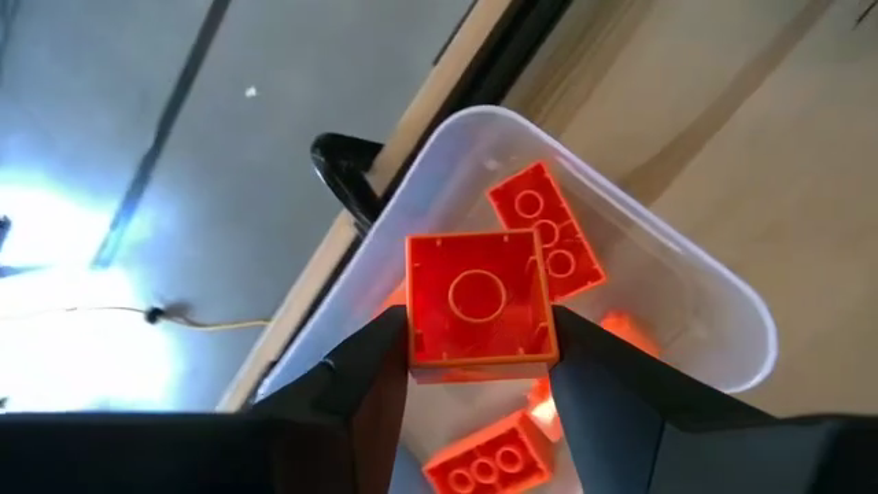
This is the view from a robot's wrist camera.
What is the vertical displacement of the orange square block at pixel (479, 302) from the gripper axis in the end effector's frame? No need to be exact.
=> Target offset 10 mm up.
